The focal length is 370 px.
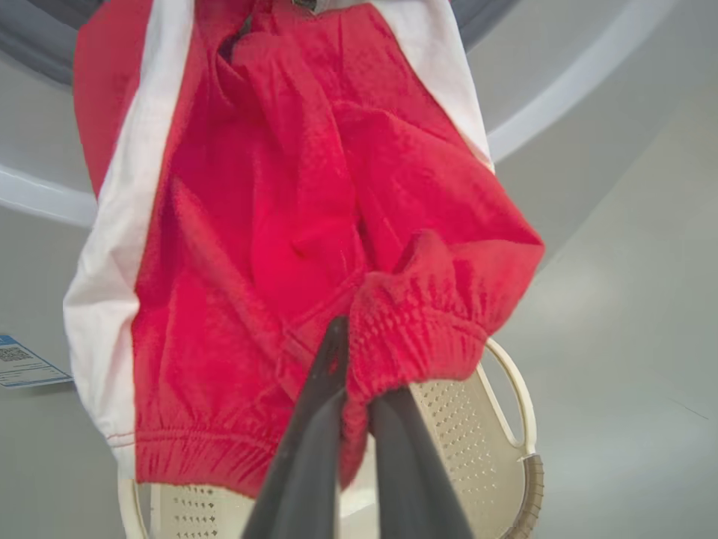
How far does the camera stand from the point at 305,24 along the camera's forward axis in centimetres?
16.7

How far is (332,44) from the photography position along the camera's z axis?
0.554 feet

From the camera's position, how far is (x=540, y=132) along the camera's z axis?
8.41 inches

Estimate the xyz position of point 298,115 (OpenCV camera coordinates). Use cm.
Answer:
(-2.7, -6.8, 16.3)

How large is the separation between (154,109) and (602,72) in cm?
21.7

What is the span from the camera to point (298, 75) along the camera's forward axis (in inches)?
6.47

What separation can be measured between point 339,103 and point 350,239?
6.4 centimetres

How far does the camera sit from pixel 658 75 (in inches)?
7.45

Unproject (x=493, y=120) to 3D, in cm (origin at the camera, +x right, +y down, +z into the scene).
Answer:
(7.7, -8.6, 21.4)

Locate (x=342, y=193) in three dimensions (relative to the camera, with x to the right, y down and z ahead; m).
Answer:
(-0.007, -0.033, 0.160)

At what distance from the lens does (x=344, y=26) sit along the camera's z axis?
0.168 m

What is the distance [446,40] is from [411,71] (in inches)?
0.84

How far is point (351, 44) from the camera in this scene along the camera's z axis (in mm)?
169

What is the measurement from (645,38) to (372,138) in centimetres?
14.8

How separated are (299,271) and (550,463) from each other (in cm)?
46.3

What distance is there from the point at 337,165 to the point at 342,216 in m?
0.022

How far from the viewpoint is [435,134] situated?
0.540ft

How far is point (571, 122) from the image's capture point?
20.8 cm
